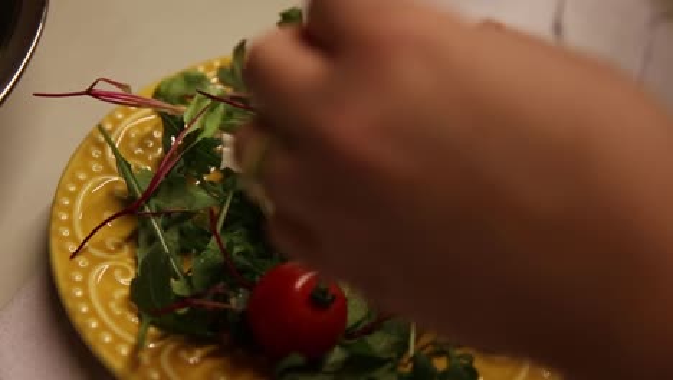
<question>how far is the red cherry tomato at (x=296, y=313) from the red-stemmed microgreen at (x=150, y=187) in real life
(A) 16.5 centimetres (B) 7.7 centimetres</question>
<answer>B</answer>
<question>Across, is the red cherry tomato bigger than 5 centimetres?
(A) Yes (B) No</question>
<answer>B</answer>
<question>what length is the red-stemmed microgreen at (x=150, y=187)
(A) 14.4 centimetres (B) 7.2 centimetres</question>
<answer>B</answer>
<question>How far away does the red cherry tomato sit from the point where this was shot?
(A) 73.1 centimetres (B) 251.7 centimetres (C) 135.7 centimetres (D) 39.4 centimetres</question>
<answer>D</answer>
